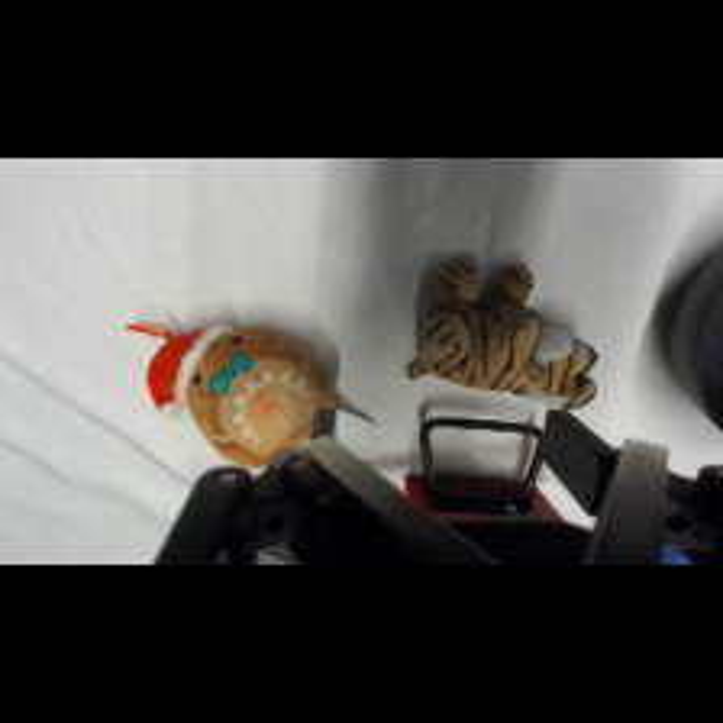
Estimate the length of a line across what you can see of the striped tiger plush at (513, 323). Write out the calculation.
Physical size ≈ 9.3 cm
Edge pixels: (500, 389), (524, 269)
Size in the image = √((524 − 500)² + (389 − 269)²) = 122 px
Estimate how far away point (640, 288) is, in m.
0.31
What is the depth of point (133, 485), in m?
0.37
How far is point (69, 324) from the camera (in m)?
0.33
